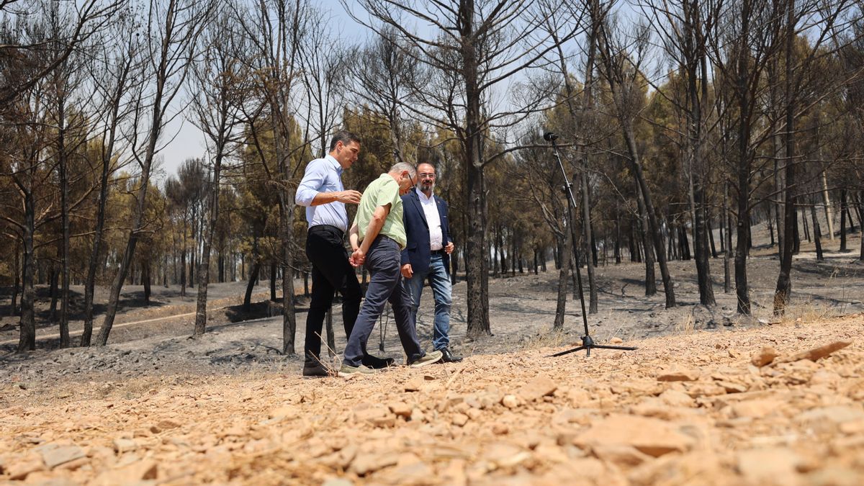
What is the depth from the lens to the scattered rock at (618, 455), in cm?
147.5
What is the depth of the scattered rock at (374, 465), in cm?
170.4
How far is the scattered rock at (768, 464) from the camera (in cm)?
120.9
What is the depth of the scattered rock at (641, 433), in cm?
158.4
